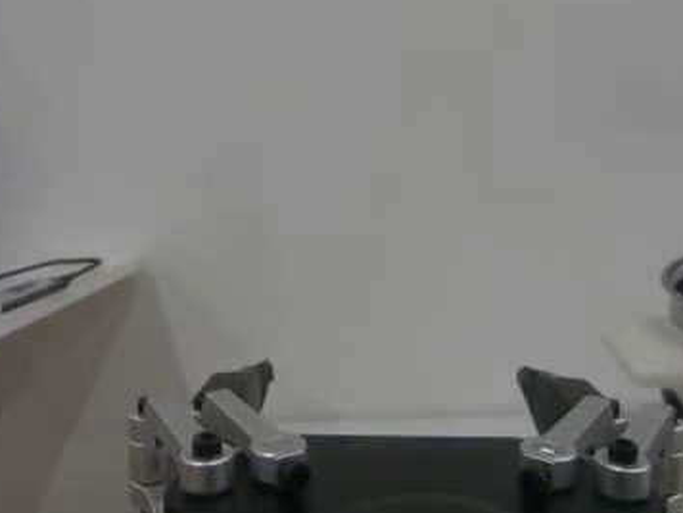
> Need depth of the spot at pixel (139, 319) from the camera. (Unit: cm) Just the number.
76.0
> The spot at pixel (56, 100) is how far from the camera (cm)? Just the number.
72.3
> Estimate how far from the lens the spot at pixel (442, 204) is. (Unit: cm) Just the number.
67.6
